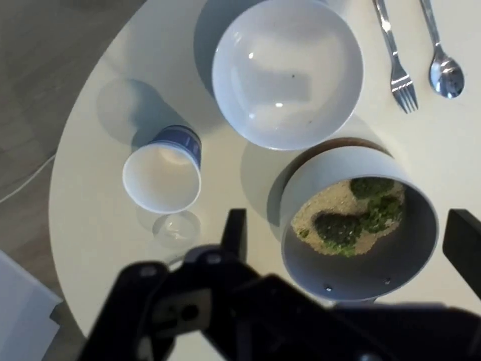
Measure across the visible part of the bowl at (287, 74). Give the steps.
Real size ≈ 18.0 cm
Opposite edges: (212, 75), (363, 75)
Size in pixels = 363 - 212 = 151 px
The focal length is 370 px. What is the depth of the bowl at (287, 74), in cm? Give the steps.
Depth = focal length × real size / size in pixels = 370 × 18.0 / 151 = 44.1 cm
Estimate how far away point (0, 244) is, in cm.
144.2
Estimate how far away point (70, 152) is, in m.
0.516
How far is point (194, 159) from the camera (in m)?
0.415
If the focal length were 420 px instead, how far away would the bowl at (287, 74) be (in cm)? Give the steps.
Depth = focal length × real size / size in pixels = 420 × 18.0 / 151 = 50.1 cm
